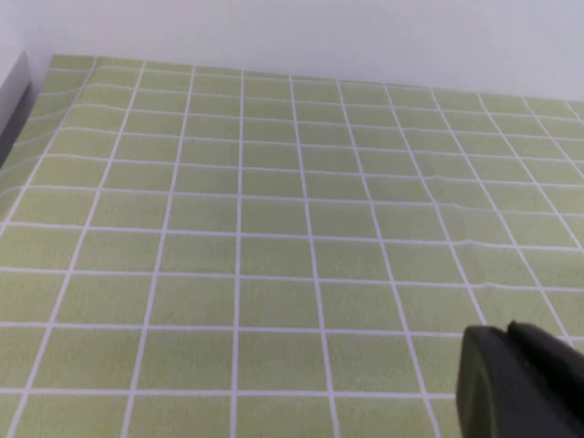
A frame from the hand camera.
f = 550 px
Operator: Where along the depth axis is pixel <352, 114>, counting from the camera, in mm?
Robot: The depth is 505 mm.
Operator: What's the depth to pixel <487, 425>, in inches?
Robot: 3.8 in.
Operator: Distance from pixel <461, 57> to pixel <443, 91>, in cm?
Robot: Approximately 3.7 cm.
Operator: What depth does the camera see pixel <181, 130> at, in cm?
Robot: Maybe 44.5 cm.
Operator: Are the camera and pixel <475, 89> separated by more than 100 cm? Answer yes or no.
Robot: No
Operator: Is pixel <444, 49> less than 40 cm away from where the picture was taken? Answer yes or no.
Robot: No
